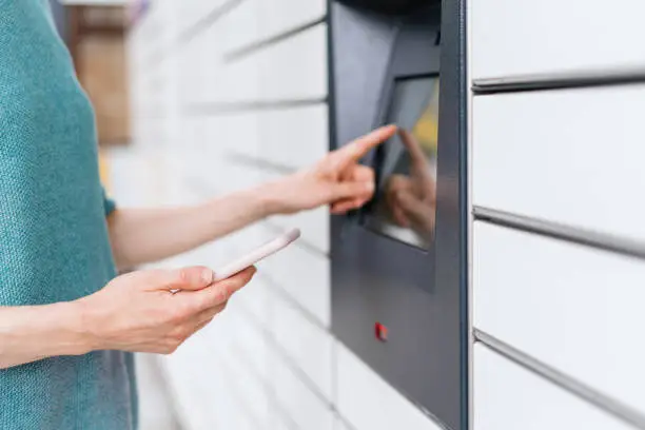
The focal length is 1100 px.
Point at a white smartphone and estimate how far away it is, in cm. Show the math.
Position in the image: (257, 255)
Edge pixels: (214, 279), (299, 231)
Span in the image = sqrt((299 - 214)^2 + (279 - 231)^2) = 98 px
Physical span: about 10.1 cm
Depth = focal length * physical span / span in the image = 1100 * 10.1 / 98 = 113.4 cm
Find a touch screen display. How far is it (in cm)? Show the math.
Position in the image: (408, 165)
Edge pixels: (402, 239), (418, 79)
Span in the image = sqrt((418 - 402)^2 + (239 - 79)^2) = 161 px
Physical span: about 19.5 cm
Depth = focal length * physical span / span in the image = 1100 * 19.5 / 161 = 133.2 cm
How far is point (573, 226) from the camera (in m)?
0.97
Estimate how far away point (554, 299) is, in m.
1.00
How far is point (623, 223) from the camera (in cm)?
91.9
